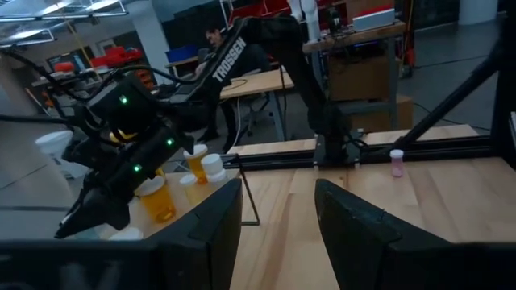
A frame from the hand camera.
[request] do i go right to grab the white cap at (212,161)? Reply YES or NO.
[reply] NO
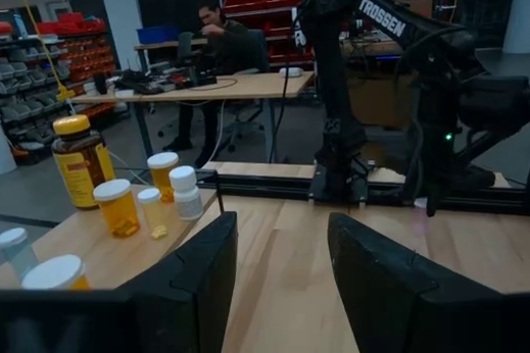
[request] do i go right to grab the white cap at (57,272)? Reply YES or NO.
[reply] NO
